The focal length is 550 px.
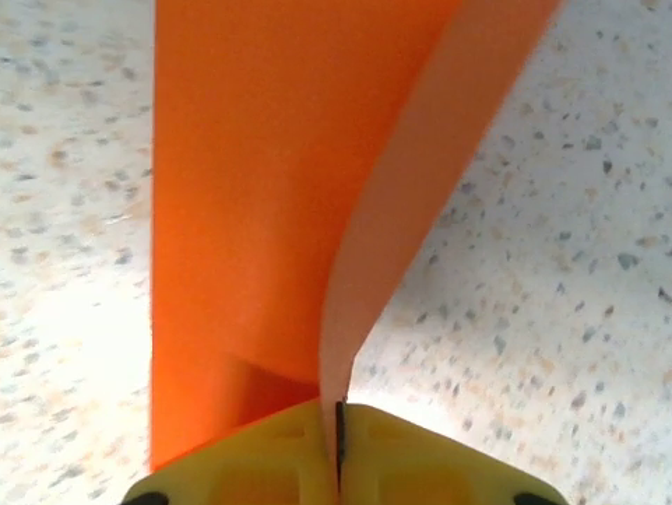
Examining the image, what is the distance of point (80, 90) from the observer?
0.367 ft

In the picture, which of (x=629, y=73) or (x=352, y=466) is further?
(x=629, y=73)

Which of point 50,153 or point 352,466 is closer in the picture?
point 352,466

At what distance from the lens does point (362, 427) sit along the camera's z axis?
0.082m

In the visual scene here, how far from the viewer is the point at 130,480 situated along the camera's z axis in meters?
0.137

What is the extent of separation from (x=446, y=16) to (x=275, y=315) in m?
0.072

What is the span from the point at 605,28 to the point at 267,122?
0.228ft

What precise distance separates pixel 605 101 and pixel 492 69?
0.024m

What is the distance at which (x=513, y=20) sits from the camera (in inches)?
4.14

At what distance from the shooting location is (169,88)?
110mm

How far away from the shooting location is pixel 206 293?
0.402 feet

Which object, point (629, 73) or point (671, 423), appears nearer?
point (629, 73)

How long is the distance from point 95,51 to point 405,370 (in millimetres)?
96

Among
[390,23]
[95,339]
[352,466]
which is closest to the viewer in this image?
[352,466]

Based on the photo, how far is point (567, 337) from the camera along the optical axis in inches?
4.85

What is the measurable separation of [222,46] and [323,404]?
7.1 cm

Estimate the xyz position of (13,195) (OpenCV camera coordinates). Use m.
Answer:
(-0.071, -0.013, 0.119)

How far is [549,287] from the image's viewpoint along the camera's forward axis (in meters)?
0.120

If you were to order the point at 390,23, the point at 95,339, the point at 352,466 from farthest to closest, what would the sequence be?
the point at 95,339 → the point at 390,23 → the point at 352,466

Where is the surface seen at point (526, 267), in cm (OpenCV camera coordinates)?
(4.1, 0.3, 11.9)

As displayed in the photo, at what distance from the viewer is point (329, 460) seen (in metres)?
0.071

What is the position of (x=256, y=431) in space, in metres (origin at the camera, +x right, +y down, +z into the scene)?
(-0.012, 0.026, 0.080)

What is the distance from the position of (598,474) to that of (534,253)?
0.191 feet
